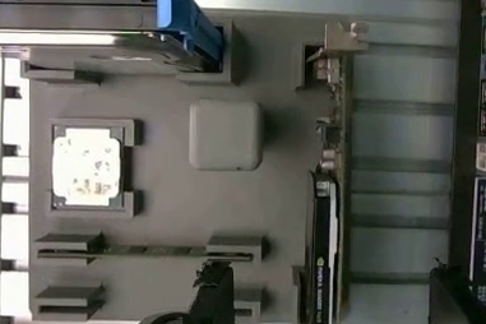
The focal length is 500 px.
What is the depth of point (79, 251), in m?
0.317
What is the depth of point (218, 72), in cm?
30.6
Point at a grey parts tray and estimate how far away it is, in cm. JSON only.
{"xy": [130, 262], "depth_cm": 34.3}
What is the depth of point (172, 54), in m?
0.223
